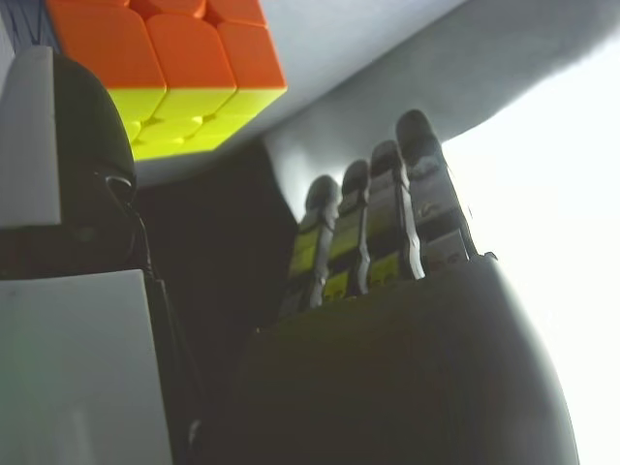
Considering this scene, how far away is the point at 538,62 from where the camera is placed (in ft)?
1.167

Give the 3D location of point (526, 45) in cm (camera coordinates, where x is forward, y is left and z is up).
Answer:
(35.8, -22.2, 23.1)

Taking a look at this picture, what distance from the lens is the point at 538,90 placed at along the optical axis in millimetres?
359

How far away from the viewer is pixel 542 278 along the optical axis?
38.0cm

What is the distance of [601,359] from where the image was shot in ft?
1.189

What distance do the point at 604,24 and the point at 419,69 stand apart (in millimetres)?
196

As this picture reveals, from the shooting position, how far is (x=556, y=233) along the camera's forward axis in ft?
1.207

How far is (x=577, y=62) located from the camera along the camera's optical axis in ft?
1.112

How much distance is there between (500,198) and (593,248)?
11.2 centimetres

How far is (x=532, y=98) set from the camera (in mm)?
363

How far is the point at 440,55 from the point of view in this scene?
15.90 inches

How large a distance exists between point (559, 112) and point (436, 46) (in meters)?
0.168

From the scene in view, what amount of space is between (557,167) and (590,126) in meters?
0.051

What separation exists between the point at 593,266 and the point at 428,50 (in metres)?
0.327

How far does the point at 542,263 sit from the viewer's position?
378 mm

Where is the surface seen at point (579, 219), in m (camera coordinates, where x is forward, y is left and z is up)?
(0.356, -0.279, 0.032)

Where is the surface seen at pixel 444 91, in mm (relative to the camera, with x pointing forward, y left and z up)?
(409, -144, 200)

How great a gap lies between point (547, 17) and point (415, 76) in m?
0.153
